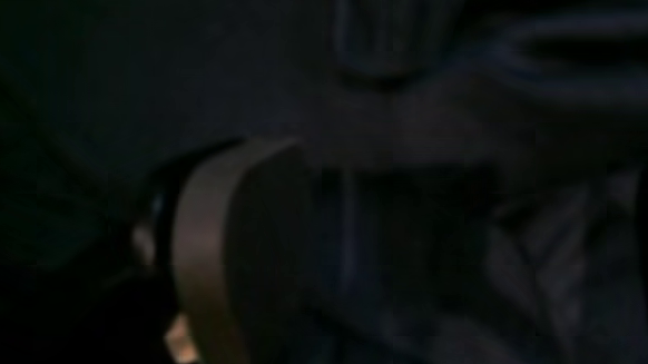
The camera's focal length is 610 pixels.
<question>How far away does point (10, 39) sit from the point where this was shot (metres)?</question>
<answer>0.203 m or so.</answer>
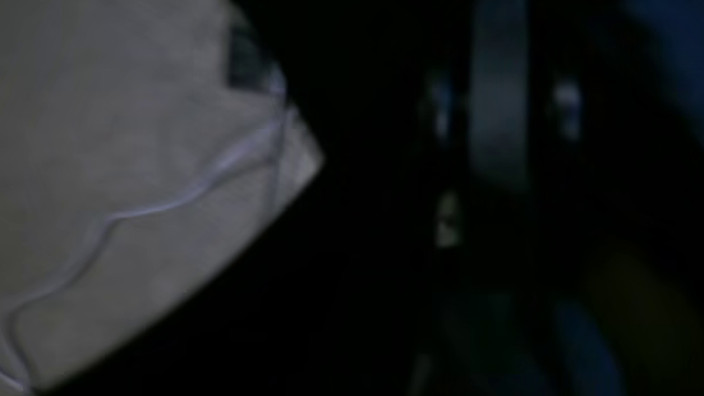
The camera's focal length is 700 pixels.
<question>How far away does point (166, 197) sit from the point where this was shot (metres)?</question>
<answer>1.073 m or so.</answer>
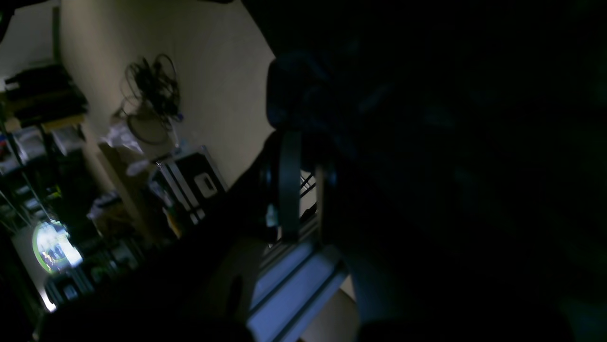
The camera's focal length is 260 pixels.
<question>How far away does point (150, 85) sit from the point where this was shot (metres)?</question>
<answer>1.883 m or so.</answer>
